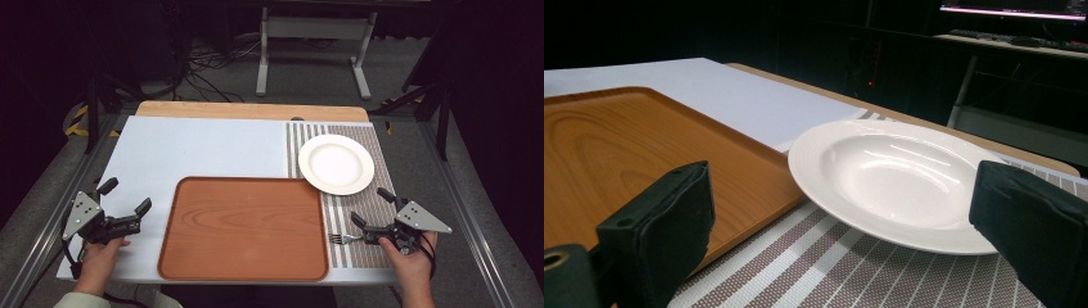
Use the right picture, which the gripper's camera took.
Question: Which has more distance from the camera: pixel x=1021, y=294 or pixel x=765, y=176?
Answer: pixel x=765, y=176

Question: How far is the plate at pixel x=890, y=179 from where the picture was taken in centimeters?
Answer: 28.6 centimeters

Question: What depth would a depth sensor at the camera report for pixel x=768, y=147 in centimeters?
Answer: 30.1 centimeters

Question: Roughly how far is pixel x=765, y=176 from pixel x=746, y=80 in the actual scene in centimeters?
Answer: 36.8 centimeters

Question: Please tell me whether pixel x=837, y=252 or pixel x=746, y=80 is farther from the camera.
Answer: pixel x=746, y=80

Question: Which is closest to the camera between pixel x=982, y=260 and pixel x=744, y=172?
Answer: pixel x=982, y=260

